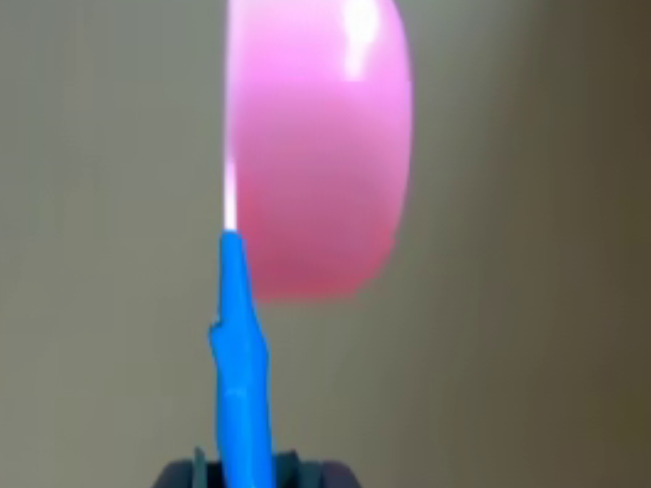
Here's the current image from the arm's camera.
Prompt: The surface at x=353, y=348 to the surface at x=543, y=198, how far?
1: 0.099 m
2: 0.176 m
3: 0.312 m
4: 0.554 m
Response: 2: 0.176 m

Prompt: From this vantage point, how far off is the surface at x=353, y=348?
1: 0.557 m
2: 0.320 m
Response: 1: 0.557 m

Prompt: quick q: the surface at x=30, y=380 farther from cam than the surface at x=543, y=198?
1: No
2: Yes
Response: 1: No

Prompt: How far away from the viewer does the surface at x=82, y=85 sit?
1: 0.935 m
2: 3.838 m
3: 1.894 m
4: 0.461 m
Response: 4: 0.461 m

Prompt: dist the surface at x=558, y=324 to the surface at x=11, y=183?
1: 0.403 m
2: 0.192 m
Response: 1: 0.403 m

